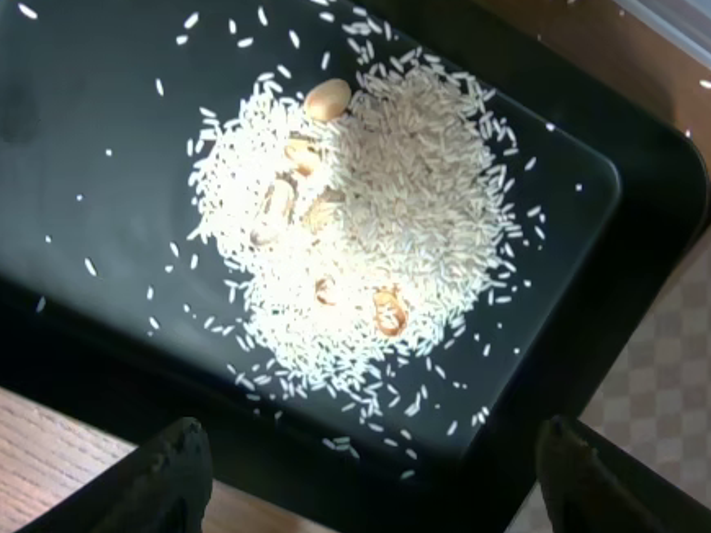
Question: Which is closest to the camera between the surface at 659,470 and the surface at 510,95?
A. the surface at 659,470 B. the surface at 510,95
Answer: B

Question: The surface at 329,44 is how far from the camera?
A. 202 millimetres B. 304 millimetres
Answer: A

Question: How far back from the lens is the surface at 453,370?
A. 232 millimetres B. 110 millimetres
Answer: A

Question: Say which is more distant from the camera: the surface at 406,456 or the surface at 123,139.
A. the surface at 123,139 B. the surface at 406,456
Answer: B

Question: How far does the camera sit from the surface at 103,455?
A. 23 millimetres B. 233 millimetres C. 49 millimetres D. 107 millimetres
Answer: B

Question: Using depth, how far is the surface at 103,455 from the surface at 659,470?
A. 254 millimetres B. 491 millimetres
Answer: A

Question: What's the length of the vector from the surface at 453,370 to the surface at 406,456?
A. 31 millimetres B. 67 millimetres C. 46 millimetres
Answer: C

